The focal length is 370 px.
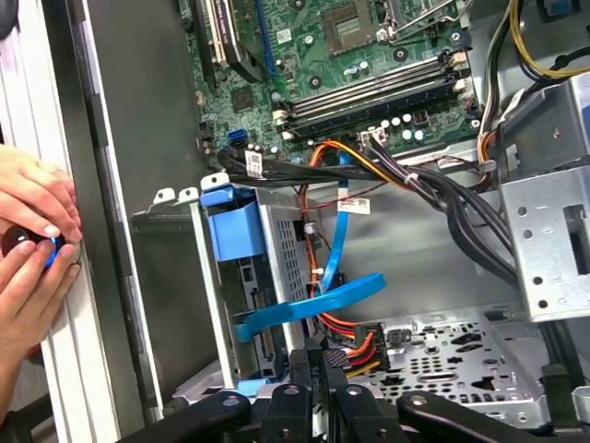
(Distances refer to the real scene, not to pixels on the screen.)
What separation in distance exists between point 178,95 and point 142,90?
0.211 ft

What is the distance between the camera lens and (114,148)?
214 millimetres

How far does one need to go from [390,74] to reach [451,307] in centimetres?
20.6

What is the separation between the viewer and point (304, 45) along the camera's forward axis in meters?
0.33

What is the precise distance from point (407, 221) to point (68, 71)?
27.4cm

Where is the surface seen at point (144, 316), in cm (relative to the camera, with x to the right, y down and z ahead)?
(-8.5, 5.2, 20.8)

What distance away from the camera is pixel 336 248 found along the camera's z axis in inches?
10.80

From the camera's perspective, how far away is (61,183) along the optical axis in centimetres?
42.1

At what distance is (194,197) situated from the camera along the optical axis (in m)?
0.20

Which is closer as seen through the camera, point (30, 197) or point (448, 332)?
point (448, 332)

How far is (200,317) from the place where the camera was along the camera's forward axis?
0.957 ft

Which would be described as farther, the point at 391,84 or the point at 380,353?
the point at 391,84

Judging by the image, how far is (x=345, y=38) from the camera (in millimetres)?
318

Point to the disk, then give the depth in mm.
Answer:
[251, 287], 203 mm

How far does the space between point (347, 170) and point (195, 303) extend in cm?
15.7

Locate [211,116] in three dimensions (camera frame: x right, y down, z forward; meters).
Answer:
(-0.079, -0.107, 0.358)

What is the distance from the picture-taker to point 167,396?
0.22 m

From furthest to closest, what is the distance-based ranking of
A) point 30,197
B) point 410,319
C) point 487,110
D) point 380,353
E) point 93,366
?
point 93,366, point 30,197, point 410,319, point 487,110, point 380,353
